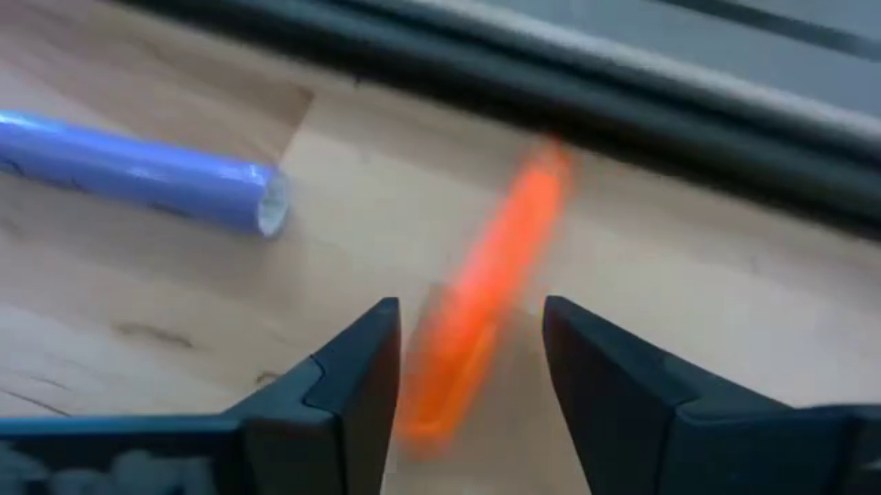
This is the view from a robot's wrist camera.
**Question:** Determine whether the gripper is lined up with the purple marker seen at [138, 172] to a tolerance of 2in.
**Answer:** No.

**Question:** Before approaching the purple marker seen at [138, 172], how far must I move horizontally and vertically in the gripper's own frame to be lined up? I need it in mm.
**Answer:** Go 87mm left and 33mm up.

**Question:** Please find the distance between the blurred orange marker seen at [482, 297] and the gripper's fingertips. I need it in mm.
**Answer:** The gap is 13mm.

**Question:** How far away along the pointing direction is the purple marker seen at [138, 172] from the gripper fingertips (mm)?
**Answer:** 18mm from the fingertips.

